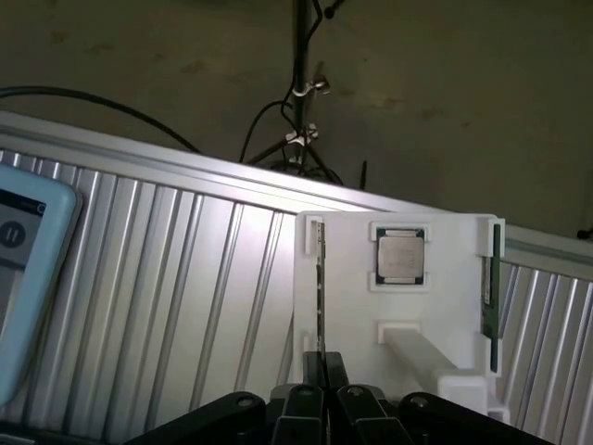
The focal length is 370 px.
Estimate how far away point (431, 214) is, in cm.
35.3
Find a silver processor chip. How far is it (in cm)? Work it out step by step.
Location: (400, 249)
Opposite edges: (400, 229), (400, 284)
Span in the image = 284 − 229 = 55 px
Physical span ≈ 5.1 cm
Distance = focal length × physical span / span in the image = 370 × 5.1 / 55 = 34.3 cm
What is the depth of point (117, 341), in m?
0.354
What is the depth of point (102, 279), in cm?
35.6
